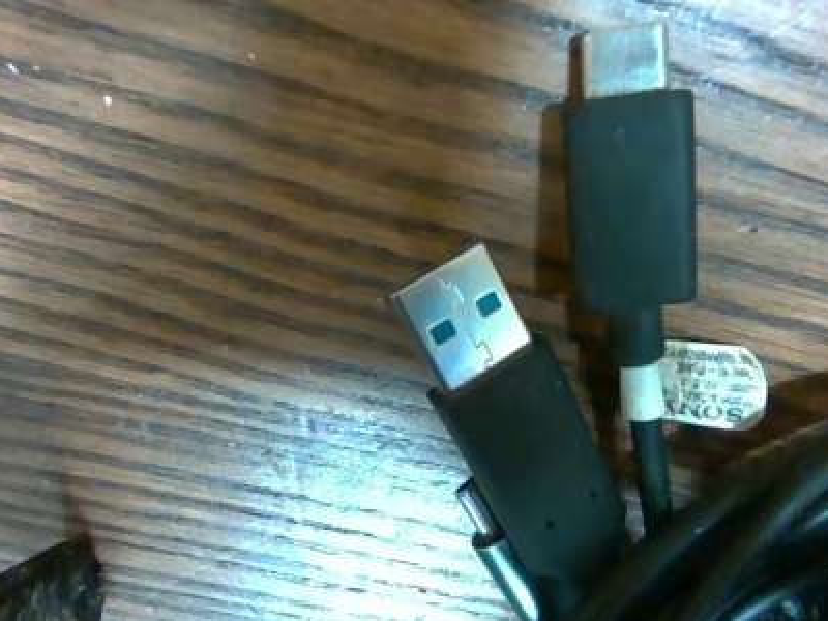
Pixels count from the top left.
<question>What movement along the gripper's own three axes takes its tips to the slimmer plug at <630, 164>?</question>
<answer>right by 2.2cm / up by 5.8cm / back by 0.1cm</answer>
<question>Which way and how far, horizontally and vertically, to line the fingers up with the USB-A plug at <477, 340>?</question>
<answer>right by 0.6cm / up by 3.9cm</answer>
